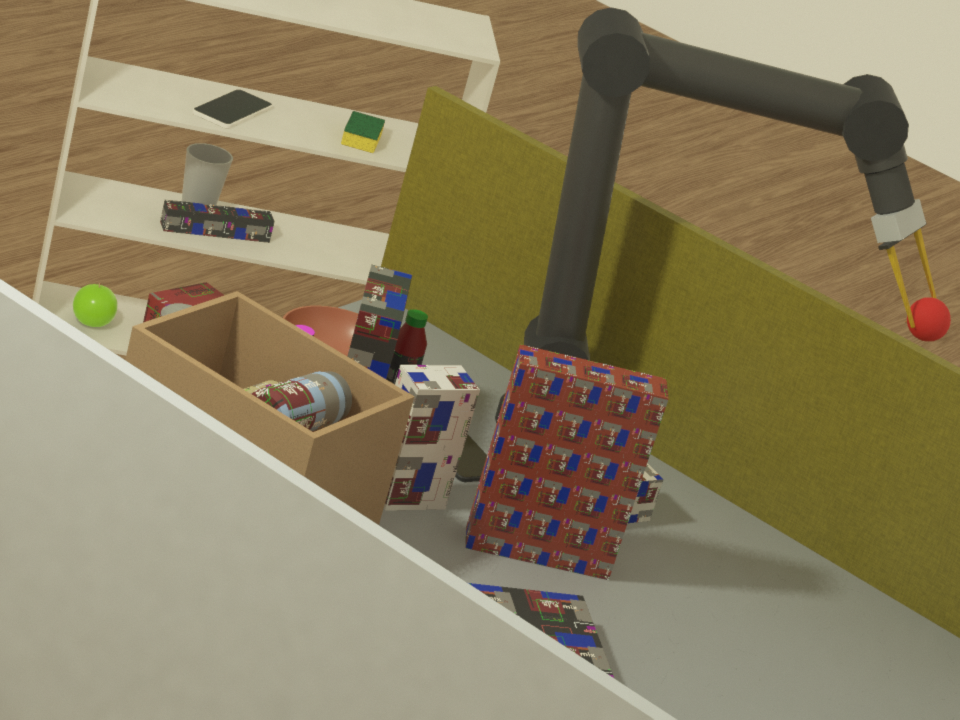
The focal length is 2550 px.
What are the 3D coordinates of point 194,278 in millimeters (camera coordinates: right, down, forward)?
(-651, -186, 5824)

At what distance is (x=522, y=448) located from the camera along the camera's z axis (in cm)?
326.1

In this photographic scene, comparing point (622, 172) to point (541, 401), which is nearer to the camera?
point (541, 401)

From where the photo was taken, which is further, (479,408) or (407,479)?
(479,408)

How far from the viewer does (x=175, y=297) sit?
4546 millimetres

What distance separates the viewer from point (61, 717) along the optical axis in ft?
9.531

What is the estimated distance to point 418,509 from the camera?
338.4 cm

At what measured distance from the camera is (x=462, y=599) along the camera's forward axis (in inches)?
98.43

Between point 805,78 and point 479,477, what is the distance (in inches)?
27.65

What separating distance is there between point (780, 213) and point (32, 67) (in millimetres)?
2076

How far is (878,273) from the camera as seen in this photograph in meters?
6.879

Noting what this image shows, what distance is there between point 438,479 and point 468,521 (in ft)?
0.224

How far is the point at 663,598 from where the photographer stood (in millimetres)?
3346

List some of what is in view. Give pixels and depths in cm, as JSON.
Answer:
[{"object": "jar", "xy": [310, 399], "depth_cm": 314.1}]

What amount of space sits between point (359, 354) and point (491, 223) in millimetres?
449

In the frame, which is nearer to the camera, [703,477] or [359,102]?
[703,477]

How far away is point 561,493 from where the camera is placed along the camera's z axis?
3291 mm

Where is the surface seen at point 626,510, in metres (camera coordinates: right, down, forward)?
(0.189, 0.195, 3.301)
